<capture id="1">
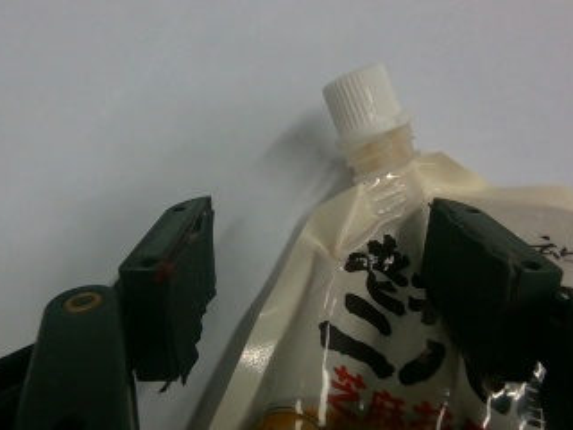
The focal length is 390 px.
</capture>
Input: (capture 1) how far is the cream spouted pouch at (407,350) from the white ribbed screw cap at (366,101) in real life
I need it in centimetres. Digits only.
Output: 6.1
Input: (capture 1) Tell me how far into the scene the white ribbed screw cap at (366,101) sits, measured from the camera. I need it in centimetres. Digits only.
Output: 10.1
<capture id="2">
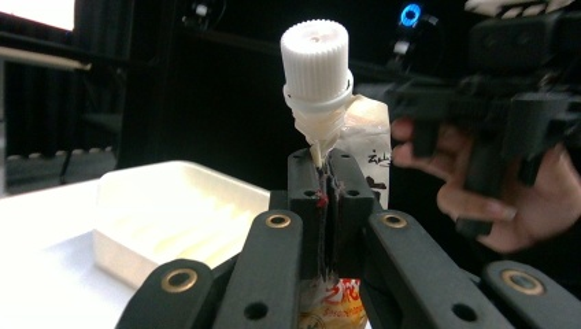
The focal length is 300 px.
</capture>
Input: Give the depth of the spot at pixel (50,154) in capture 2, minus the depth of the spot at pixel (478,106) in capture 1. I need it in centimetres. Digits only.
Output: 176.7
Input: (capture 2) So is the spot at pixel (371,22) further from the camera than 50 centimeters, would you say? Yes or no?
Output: Yes
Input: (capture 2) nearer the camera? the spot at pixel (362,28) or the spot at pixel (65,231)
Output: spot at pixel (65,231)
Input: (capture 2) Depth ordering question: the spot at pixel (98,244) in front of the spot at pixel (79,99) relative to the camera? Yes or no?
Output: Yes
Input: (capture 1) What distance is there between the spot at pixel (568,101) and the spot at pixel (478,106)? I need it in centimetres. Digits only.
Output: 3.4
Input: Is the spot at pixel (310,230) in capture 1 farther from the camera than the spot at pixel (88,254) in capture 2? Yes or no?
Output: No
